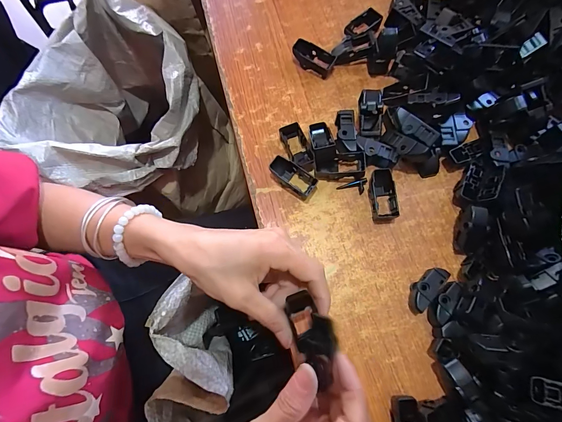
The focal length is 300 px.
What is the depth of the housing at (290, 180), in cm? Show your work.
Endpoints: (271, 162), (312, 192)
Actual size ≈ 5.3 cm
Size in the image = √((312 - 271)² + (192 - 162)²) = 51 px
Distance = focal length · actual size / size in the image = 300 · 5.3 / 51 = 31.2 cm
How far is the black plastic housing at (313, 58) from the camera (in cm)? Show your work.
Endpoints: (292, 48), (332, 68)
Actual size ≈ 5.2 cm
Size in the image = √((332 - 292)² + (68 - 48)²) = 45 px
Distance = focal length · actual size / size in the image = 300 · 5.2 / 45 = 34.7 cm
